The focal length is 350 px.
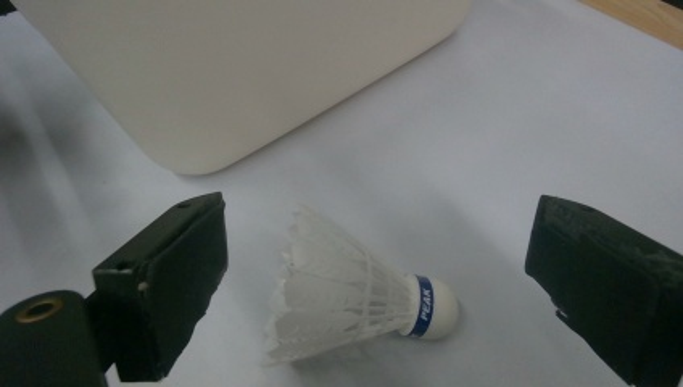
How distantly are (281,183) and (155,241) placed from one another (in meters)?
0.134

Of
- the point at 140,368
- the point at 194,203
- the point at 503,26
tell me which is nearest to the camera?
the point at 140,368

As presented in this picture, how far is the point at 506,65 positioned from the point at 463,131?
2.92 inches

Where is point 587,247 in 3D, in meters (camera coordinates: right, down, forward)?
(0.050, 0.011, 0.071)

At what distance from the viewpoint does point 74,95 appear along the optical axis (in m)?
0.235

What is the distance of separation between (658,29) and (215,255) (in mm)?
408

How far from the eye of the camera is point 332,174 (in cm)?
20.3

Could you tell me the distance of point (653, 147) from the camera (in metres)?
0.213

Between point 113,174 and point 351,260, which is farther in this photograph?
point 113,174

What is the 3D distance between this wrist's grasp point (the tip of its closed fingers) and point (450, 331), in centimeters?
7.3

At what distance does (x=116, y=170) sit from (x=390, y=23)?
17.9 centimetres

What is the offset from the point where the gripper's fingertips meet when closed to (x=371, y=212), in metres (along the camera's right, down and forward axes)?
(0.008, 0.004, 0.079)

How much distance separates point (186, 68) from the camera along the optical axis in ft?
0.444

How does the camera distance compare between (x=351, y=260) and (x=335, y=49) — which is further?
(x=335, y=49)

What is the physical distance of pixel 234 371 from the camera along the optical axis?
0.495 ft

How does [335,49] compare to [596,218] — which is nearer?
[596,218]

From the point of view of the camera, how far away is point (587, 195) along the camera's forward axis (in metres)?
0.196

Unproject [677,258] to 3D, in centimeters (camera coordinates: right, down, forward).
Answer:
(5.9, 1.2, 6.2)

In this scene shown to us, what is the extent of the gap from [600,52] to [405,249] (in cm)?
22.0

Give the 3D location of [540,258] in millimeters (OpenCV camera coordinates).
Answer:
(48, 16, 84)

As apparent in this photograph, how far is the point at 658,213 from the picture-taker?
0.191 m

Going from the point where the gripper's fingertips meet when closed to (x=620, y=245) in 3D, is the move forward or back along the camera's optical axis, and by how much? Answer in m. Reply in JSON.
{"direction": "back", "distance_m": 0.047}

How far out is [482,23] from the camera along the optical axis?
0.275m

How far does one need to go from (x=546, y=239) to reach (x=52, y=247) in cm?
22.3

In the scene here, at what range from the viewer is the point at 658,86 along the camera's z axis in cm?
23.9

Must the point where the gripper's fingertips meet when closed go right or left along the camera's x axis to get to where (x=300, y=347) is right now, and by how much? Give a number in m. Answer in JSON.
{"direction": "left", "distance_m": 0.023}

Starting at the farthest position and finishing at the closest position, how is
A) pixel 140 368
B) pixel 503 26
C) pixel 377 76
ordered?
pixel 503 26 > pixel 377 76 > pixel 140 368
